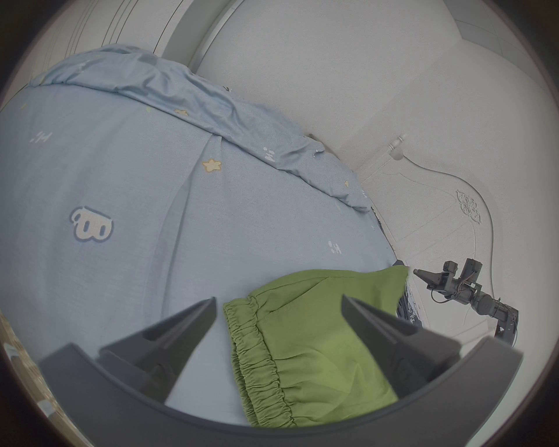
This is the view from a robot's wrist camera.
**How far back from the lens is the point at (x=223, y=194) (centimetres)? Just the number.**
21.3

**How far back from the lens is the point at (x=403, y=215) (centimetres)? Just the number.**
80.7

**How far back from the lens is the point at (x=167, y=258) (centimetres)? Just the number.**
12.2

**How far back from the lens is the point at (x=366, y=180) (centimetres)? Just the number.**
108.5

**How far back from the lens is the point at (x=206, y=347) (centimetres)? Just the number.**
10.0

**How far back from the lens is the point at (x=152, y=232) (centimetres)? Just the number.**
12.3

